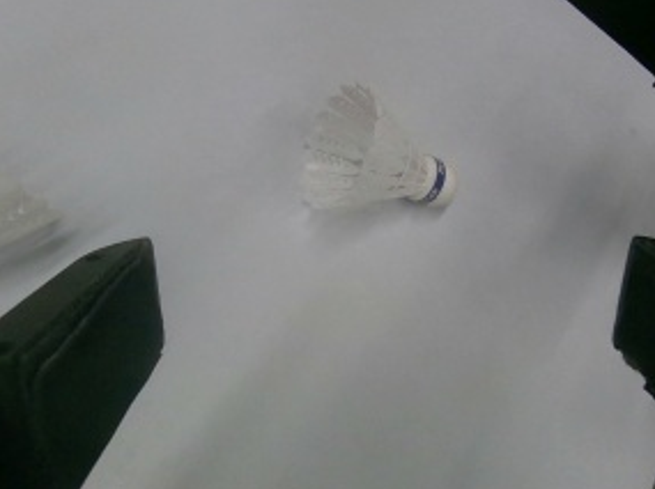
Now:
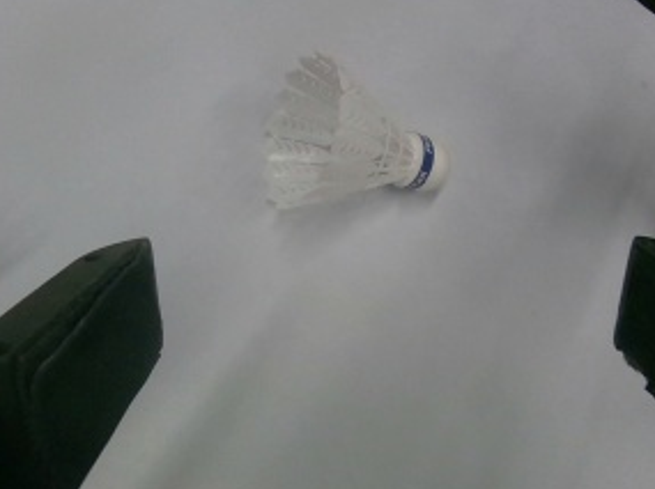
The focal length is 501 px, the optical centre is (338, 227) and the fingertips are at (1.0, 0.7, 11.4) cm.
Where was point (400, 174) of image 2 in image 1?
[415, 189]
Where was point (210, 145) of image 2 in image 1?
[258, 151]
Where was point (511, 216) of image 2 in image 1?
[509, 236]
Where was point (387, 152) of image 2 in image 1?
[407, 170]
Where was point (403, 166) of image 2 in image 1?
[418, 182]
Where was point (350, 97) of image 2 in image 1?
[383, 122]
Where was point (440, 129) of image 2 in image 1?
[453, 155]
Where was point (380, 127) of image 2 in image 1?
[403, 148]
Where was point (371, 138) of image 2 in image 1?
[395, 157]
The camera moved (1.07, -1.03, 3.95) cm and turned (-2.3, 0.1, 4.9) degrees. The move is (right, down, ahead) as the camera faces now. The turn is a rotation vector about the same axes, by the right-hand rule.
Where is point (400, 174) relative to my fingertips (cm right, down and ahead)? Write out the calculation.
In image 1: (415, 189)
Lens distortion: small
Corrected for the turn = (415, 189) rotated by (2.3, -0.1, -4.9) degrees = (410, 162)
Disparity in y = 162 - 174 = -12 px
Pixels from centre = 162 - 227 = -65 px
Depth = (focal length * move down - pixels from centre * move ahead) / disparity = (501 * (-1.03) - (-65) * 3.95) / (-12) = (-516.03 - (-256.75)) / (-12) = -259.28 / (-12) = 21.6 cm
Right of the camera = (x - centre x) * depth / focal length = (400 - 338) * 21.6 / 501 = 2.7 cm
Down from the camera = (y - centre y) * depth / focal length = (174 - 227) * 21.6 / 501 = -2.3 cm
Offset = (right, down, depth) - fingertips = (2.7, -2.3, 21.6) - (1.0, 0.7, 11.4) = (1.7, -3.0, 10.2) cm
Between the fingers? no
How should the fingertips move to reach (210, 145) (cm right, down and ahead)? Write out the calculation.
In image 1: (258, 151)
Lens distortion: small
Corrected for the turn = (258, 151) rotated by (2.3, -0.1, -4.9) degrees = (249, 138)
Disparity in x = 249 - 210 = 39 px
Pixels from centre = 249 - 338 = -89 px
Depth = (focal length * move right - pixels from centre * move ahead) / disparity = (501 * 1.07 - (-89) * 3.95) / 39 = (536.07 - (-351.55)) / 39 = 887.62 / 39 = 22.8 cm
Right of the camera = (x - centre x) * depth / focal length = (210 - 338) * 22.8 / 501 = -5.8 cm
Down from the camera = (y - centre y) * depth / focal length = (145 - 227) * 22.8 / 501 = -3.7 cm
Offset = (right, down, depth) - fingertips = (-5.8, -3.7, 22.8) - (1.0, 0.7, 11.4) = (-6.8, -4.4, 11.4) cm
Between the fingers? no
